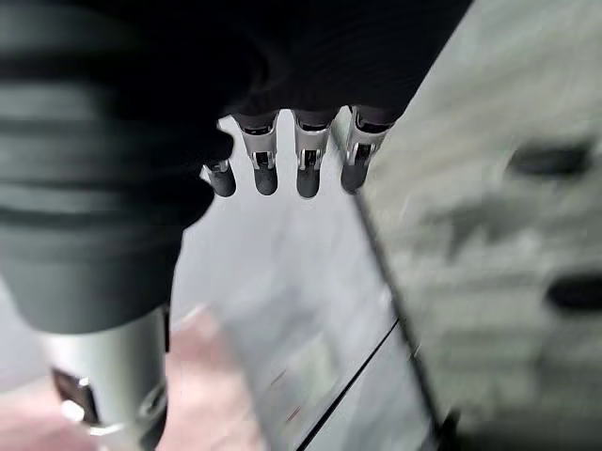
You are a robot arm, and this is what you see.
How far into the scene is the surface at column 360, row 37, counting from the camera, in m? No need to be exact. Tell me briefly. The camera sees the surface at column 360, row 37 at a depth of 0.06 m.
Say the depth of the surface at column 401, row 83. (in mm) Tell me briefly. The surface at column 401, row 83 has a depth from the camera of 83 mm.
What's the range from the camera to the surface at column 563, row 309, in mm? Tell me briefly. From the lens, the surface at column 563, row 309 is about 569 mm away.
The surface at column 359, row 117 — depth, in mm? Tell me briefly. The surface at column 359, row 117 sits 123 mm from the camera.
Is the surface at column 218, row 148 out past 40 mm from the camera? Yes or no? Yes.
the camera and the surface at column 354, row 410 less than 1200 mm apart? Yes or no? Yes.
